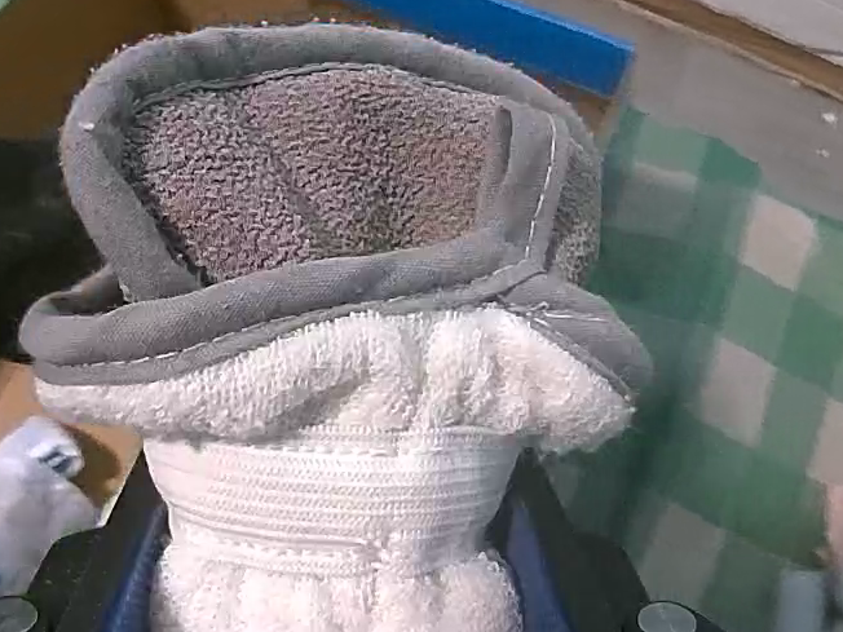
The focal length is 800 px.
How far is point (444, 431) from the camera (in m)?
0.090
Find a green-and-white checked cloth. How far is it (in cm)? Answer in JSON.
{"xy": [812, 362], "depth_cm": 28.4}
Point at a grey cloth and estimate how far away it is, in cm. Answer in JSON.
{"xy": [259, 182], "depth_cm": 10.0}
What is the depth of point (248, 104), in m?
0.102
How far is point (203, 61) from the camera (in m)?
0.101
